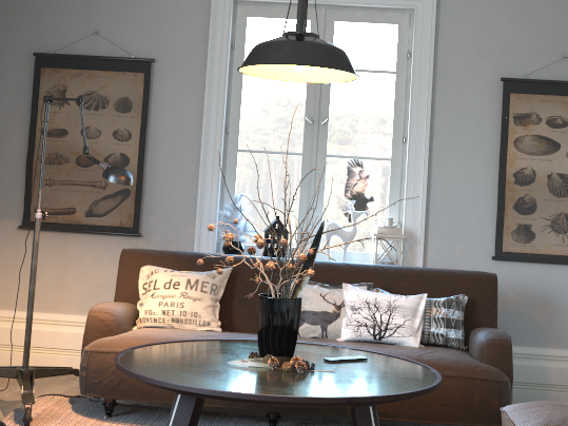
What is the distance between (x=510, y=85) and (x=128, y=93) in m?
2.42

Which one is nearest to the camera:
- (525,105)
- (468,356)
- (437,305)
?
(468,356)

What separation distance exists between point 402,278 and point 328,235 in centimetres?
65

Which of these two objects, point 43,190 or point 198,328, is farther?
point 43,190

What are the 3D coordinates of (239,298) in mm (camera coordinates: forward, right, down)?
(5289, -246, 476)

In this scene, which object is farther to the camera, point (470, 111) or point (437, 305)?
point (470, 111)

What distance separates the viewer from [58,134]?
5.99 meters

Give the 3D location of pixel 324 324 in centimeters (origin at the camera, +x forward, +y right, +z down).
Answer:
(502, 21, 59)

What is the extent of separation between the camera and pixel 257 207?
235 inches

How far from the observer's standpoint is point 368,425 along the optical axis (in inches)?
135

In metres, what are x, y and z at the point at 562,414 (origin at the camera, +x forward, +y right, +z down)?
(3.38, 0.99, 0.72)

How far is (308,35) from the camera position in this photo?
3733 millimetres

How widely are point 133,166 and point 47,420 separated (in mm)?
1864

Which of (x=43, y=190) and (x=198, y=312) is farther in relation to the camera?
(x=43, y=190)

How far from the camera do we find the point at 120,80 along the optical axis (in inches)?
235

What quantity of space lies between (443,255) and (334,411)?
5.36 feet

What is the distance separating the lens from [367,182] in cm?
592

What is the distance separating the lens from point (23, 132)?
19.9ft

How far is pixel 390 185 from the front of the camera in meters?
5.90

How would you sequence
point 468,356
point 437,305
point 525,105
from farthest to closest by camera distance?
point 525,105 > point 437,305 > point 468,356

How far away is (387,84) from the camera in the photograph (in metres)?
5.91

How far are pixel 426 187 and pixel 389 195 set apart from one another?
25 centimetres

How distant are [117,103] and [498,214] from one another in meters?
2.50
